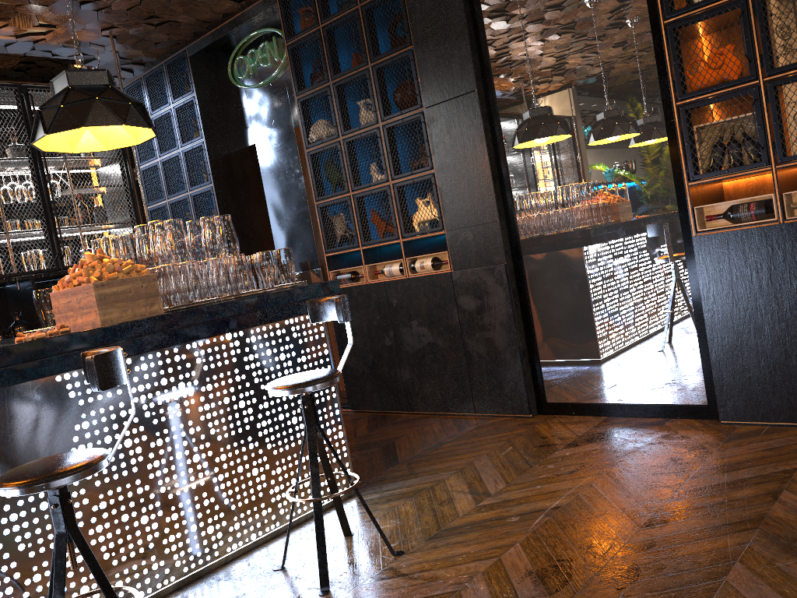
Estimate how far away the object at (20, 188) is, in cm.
565.4
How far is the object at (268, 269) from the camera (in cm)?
364.0
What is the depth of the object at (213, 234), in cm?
342.7
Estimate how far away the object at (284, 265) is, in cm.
371.2
